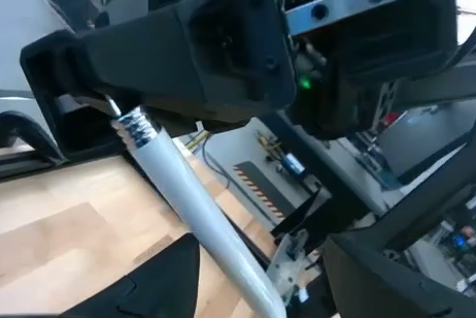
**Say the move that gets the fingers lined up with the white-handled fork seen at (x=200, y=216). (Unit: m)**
left: 0.019 meters; up: 0.017 meters

